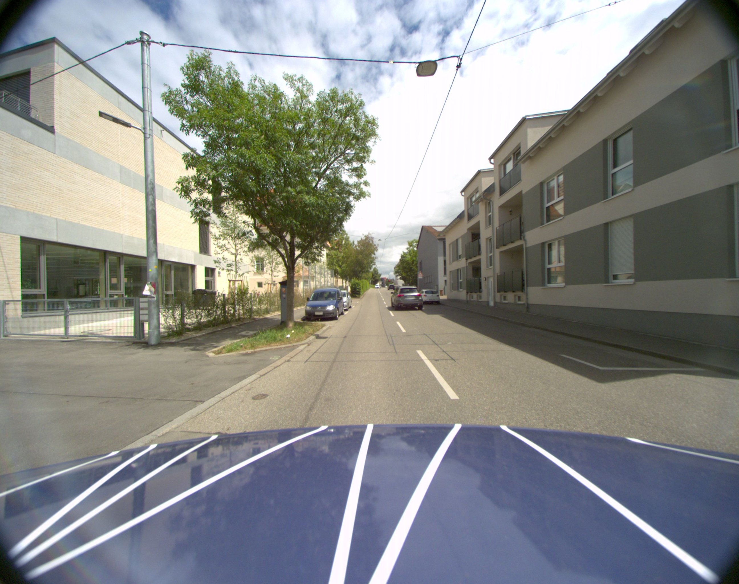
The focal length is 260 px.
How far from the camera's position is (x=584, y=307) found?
998cm

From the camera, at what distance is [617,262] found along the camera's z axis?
28.7 ft

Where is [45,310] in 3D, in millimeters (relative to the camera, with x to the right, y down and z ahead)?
(-12918, 621, 10291)

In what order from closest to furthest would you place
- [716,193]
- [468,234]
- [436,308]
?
[716,193], [436,308], [468,234]

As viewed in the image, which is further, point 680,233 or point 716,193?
point 680,233

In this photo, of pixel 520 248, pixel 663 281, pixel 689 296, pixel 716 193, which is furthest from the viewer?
pixel 520 248

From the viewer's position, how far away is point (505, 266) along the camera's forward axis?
54.5 feet

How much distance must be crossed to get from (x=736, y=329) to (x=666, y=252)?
2344mm

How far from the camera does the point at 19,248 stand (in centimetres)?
939

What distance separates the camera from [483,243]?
1910 cm

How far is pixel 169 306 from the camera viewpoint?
8.03 meters

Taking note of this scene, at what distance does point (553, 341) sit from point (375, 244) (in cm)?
3696

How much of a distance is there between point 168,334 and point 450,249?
2546 centimetres

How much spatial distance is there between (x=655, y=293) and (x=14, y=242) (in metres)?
21.0

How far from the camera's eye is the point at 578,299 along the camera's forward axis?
405 inches

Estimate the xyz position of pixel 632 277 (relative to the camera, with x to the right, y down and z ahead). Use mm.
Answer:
(8343, -553, 8283)

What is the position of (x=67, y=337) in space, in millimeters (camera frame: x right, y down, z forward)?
(-9827, 1365, 8414)

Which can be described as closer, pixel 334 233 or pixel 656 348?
pixel 656 348

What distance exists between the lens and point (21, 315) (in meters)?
9.32

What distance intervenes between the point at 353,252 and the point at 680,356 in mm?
36815

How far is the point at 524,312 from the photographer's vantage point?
46.0 ft

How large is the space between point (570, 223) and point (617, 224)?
189 centimetres

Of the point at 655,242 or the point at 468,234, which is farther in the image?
the point at 468,234
